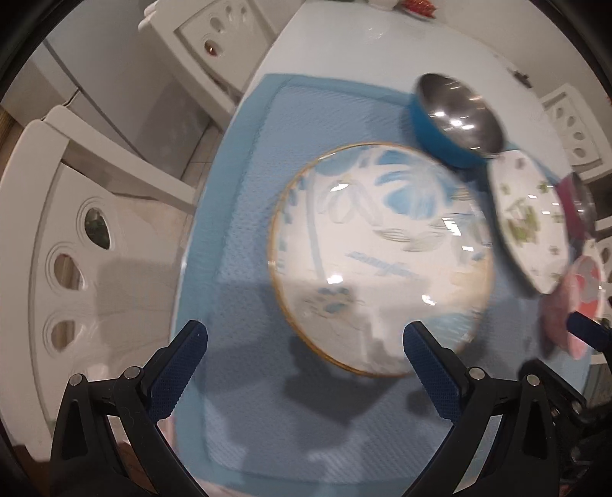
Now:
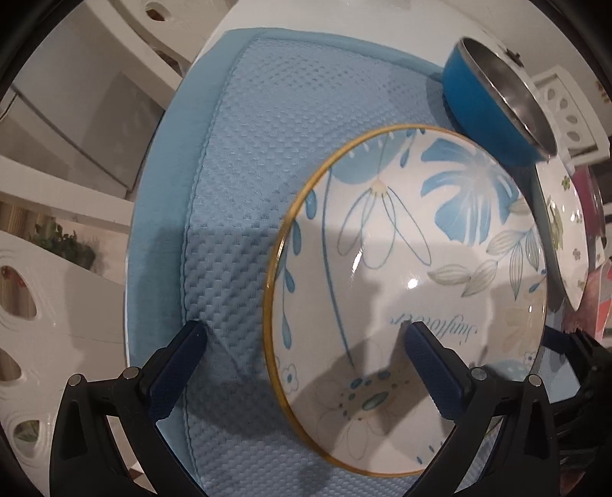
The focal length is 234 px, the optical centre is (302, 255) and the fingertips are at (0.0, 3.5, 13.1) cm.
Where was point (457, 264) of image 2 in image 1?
[402, 229]
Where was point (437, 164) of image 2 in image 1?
[387, 166]
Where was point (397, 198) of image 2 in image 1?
[357, 186]
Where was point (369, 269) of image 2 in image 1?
[335, 223]
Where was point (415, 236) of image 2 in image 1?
[366, 211]
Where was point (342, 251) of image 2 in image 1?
[319, 211]
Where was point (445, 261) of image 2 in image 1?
[391, 226]
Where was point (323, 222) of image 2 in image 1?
[307, 195]
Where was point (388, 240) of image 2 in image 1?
[349, 209]
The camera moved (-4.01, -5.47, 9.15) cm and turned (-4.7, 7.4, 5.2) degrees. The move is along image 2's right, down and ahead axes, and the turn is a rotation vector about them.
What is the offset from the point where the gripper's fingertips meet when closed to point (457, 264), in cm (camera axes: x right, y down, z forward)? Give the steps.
Match in image 1: (402, 229)
Lens distortion: too large to triangulate
Depth ~ 13.1 cm
Right of the camera ~ 10.3 cm
Down from the camera ~ 0.6 cm
Offset = (right, down, depth) - fingertips = (10.3, 0.6, 13.1) - (0.0, 3.5, 13.1) = (10.3, -2.9, 0.0) cm
Would closing now pinch that exact spot? no
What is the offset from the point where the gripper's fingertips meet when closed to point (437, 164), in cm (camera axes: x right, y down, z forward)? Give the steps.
Match in image 1: (387, 166)
Lens distortion: too large to triangulate
Depth ~ 12.3 cm
Right of the camera ~ 8.6 cm
Down from the camera ~ -5.8 cm
Offset = (right, down, depth) - fingertips = (8.6, -5.8, 12.3) - (0.0, 3.5, 13.1) = (8.6, -9.3, -0.8) cm
Would closing now pinch that exact spot? no
